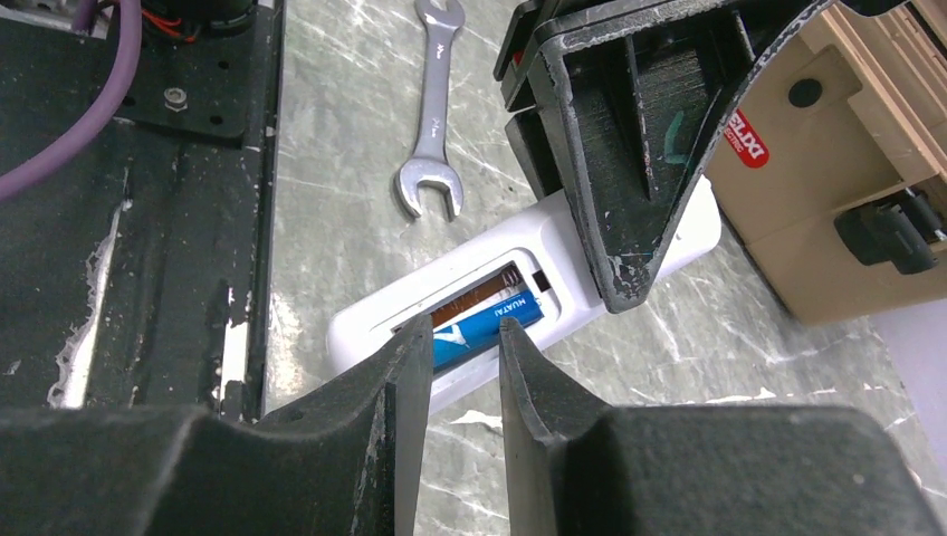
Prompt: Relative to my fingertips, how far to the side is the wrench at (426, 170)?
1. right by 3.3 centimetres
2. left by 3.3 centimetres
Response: 2. left by 3.3 centimetres

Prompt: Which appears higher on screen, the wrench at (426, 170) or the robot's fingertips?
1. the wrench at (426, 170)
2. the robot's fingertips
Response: 1. the wrench at (426, 170)

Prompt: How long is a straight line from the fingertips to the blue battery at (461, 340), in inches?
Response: 0.2 inches

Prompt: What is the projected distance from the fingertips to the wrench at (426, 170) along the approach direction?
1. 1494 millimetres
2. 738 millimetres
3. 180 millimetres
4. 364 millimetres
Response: 3. 180 millimetres

